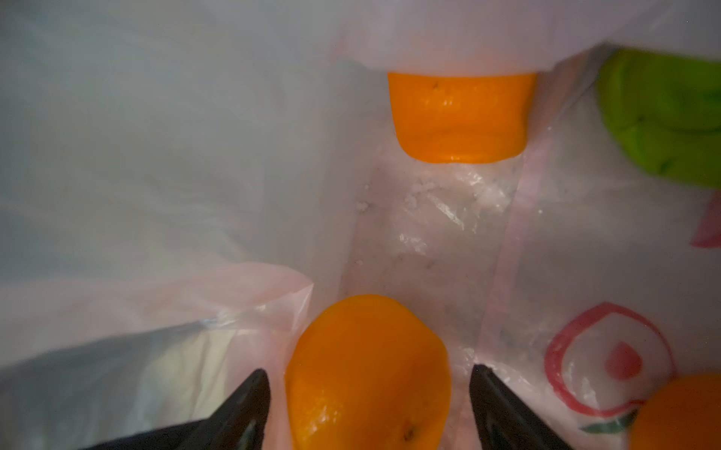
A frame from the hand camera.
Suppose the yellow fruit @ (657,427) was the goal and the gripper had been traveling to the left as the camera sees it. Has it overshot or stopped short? overshot
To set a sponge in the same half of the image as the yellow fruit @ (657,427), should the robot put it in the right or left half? right
